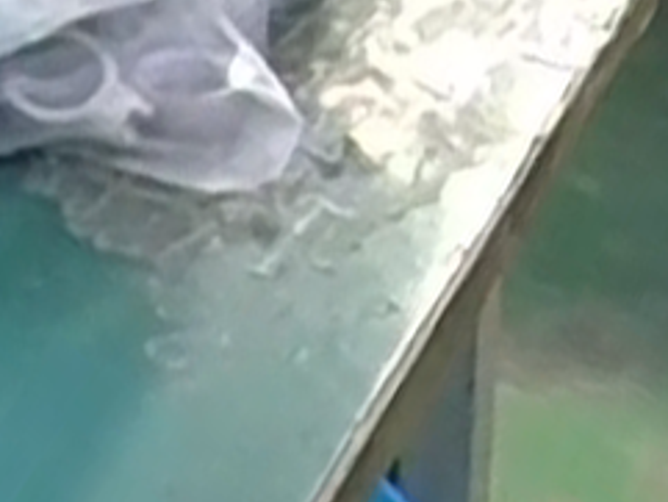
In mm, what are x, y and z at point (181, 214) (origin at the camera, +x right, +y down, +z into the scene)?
(-32, -8, 427)

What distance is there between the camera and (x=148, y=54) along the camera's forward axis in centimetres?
45.3

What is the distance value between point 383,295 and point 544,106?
8.1 cm

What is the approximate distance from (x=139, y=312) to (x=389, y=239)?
0.058 metres

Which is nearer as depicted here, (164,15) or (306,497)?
(306,497)

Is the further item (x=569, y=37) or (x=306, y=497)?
(x=569, y=37)

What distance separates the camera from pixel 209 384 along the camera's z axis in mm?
381

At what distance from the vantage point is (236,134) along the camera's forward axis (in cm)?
44.1

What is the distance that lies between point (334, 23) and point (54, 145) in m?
0.085

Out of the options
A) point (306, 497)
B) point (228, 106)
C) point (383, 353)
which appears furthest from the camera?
point (228, 106)

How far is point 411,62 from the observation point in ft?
1.581

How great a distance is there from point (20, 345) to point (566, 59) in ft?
0.537

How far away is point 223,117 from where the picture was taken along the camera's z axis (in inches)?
17.44

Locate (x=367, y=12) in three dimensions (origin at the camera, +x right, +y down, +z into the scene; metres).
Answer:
(0.008, -0.059, 0.505)

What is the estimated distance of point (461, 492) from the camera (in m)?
1.008

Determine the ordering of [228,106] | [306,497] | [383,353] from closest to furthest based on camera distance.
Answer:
[306,497] < [383,353] < [228,106]

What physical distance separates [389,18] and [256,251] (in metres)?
0.108

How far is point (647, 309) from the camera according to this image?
5.310ft

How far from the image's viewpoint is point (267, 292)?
1.322ft

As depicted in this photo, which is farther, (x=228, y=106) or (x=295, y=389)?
(x=228, y=106)

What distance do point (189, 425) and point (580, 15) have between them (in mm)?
189

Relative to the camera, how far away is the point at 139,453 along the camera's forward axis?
36.7cm

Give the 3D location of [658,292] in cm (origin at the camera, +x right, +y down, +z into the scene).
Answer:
(26.0, 3.4, 163.0)
